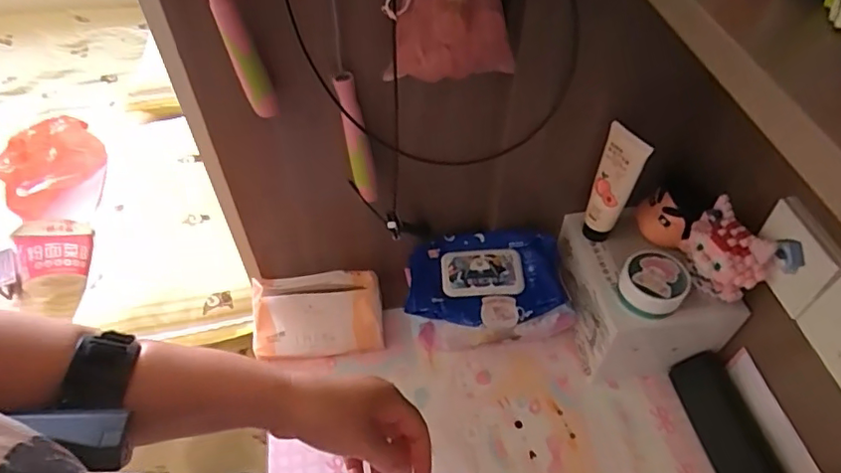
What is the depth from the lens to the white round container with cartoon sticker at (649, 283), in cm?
60.4
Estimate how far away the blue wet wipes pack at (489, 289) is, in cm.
70.2
